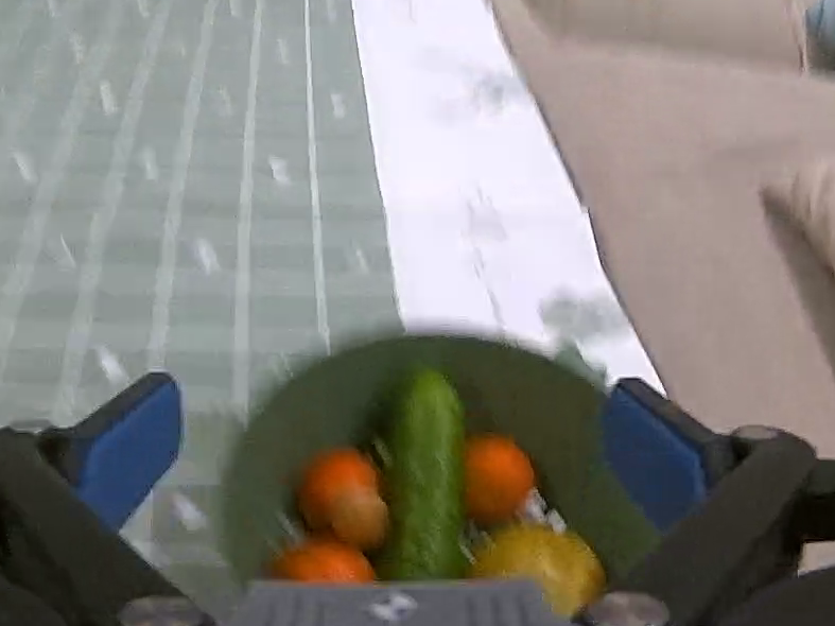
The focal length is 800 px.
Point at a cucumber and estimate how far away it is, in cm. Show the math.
Position in the image: (428, 429)
Edge pixels: (386, 475), (462, 475)
Apparent span = 462 − 386 = 76 px
Actual span ≈ 3.5 cm
Distance from the camera = focal length × actual span / apparent span = 800 × 3.5 / 76 = 36.8 cm
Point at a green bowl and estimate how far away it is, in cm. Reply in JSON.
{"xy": [522, 395], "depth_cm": 38.4}
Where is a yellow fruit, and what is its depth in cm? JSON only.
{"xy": [563, 568], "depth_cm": 30.8}
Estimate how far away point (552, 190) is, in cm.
61.5
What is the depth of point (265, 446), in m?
0.339
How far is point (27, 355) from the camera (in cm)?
42.7
